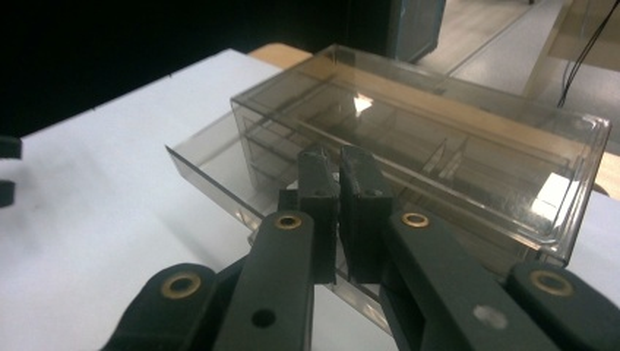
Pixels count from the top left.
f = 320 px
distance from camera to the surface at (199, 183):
21.9 centimetres
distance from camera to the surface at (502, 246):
16.0 centimetres
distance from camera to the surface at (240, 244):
28.2 centimetres
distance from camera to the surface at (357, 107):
29.9 centimetres
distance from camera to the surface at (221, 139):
25.4 centimetres
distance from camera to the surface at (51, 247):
28.9 centimetres
